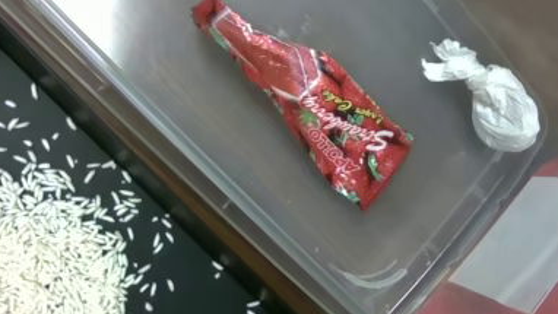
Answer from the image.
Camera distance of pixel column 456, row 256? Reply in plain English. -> Roughly 26.6 cm from the viewpoint.
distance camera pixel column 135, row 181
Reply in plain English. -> It's 24.4 cm away.
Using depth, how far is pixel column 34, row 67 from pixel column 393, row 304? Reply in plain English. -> About 22.0 cm apart.
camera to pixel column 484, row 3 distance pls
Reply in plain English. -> Its depth is about 26.8 cm.
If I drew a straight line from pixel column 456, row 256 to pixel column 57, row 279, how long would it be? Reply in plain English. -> I'd say 21.1 cm.
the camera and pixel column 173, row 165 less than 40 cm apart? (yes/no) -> yes
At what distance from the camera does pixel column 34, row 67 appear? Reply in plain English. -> It's 23.1 cm away.
